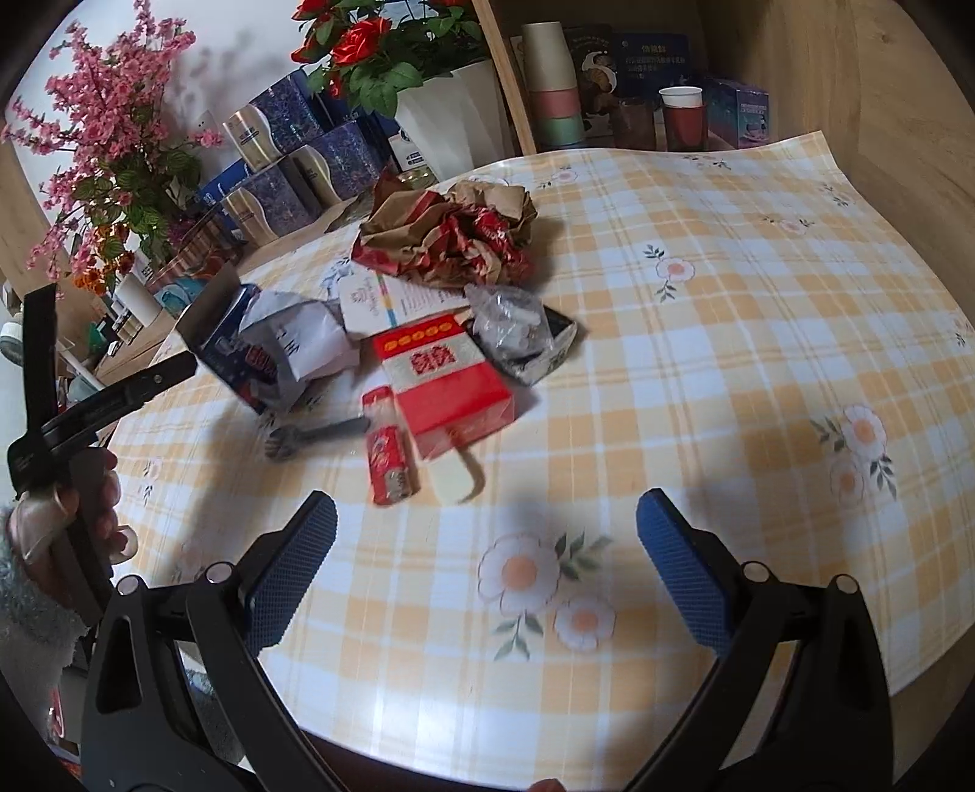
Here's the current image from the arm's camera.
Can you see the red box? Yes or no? Yes.
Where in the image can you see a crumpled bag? (451, 234)
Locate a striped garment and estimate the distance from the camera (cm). Can't see any striped garment.
